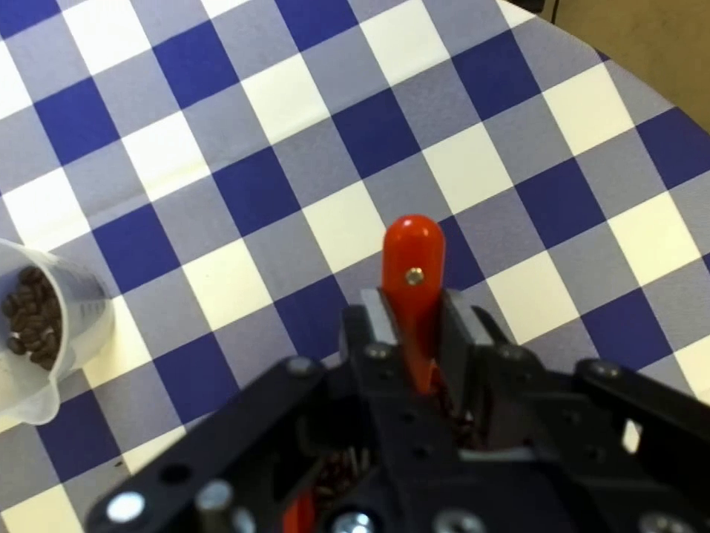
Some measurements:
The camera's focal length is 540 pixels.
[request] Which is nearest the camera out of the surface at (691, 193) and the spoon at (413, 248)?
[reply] The spoon at (413, 248).
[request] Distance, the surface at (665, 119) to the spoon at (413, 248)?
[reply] Around 272 mm.
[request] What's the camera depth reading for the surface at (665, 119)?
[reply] Around 351 mm.
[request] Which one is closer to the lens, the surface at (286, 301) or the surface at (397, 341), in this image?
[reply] The surface at (397, 341).
